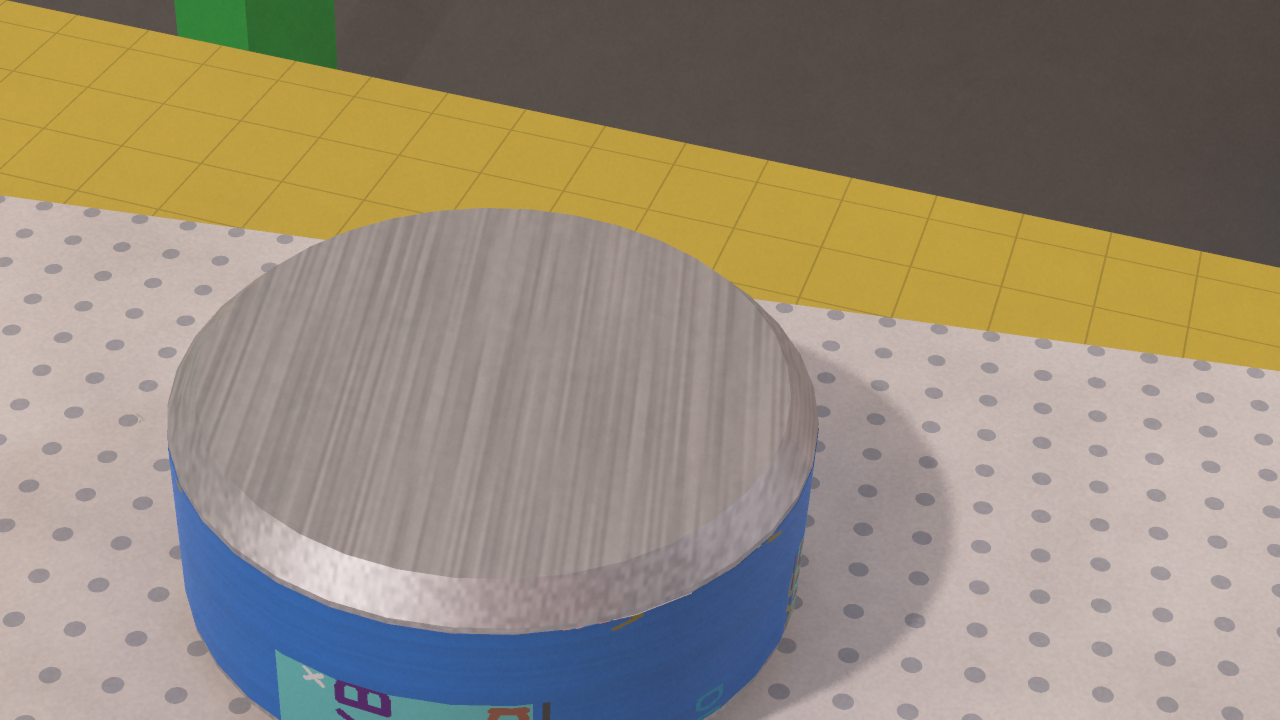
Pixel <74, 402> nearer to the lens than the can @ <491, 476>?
No
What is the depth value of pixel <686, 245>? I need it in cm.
35.6
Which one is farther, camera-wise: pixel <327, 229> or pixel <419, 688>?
pixel <327, 229>
